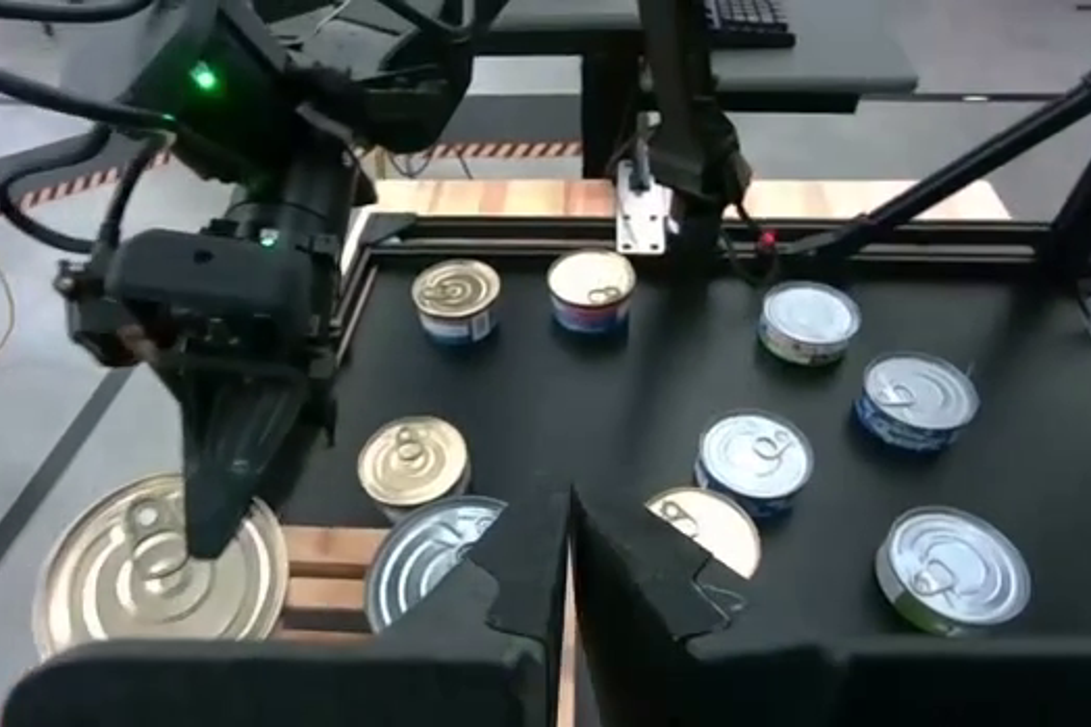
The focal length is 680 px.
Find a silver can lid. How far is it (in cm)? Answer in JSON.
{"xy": [454, 288], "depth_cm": 67.4}
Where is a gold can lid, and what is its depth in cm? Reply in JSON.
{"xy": [413, 455], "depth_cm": 54.2}
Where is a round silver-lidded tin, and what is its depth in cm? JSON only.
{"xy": [950, 569], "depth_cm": 45.1}
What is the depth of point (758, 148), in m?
2.388
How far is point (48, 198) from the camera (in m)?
2.598
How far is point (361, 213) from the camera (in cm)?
83.0
